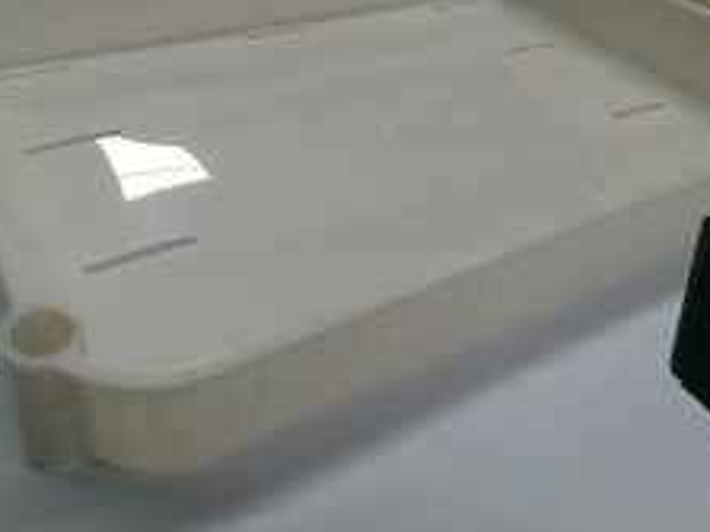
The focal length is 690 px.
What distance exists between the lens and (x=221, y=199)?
0.753 feet

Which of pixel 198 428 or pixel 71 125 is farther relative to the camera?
pixel 71 125

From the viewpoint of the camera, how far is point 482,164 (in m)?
0.272

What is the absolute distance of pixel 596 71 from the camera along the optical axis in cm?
34.2

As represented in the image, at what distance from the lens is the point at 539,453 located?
0.183 metres

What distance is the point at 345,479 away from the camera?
16.6cm

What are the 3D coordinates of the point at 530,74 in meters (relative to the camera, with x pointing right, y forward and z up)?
(0.080, 0.330, 0.089)

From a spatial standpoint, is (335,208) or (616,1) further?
(616,1)

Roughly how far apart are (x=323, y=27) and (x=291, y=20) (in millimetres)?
17

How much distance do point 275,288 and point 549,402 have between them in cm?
8.1

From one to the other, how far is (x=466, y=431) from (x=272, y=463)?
51 mm

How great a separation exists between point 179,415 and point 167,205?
0.326ft

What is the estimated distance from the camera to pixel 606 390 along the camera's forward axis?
20.3cm

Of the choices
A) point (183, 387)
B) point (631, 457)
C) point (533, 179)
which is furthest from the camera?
point (533, 179)

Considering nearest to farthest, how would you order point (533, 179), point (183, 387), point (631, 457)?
point (183, 387) → point (631, 457) → point (533, 179)

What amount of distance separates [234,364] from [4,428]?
0.066m

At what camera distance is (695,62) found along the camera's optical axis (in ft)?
1.078

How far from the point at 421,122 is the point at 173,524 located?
0.190 meters

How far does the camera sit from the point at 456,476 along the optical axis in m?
0.173

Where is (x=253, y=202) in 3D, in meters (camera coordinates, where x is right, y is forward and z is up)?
(-0.035, 0.232, 0.022)

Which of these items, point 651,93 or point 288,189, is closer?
point 288,189

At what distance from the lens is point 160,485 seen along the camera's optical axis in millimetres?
156

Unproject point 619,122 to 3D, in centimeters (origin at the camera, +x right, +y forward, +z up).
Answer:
(11.2, 31.0, 6.2)
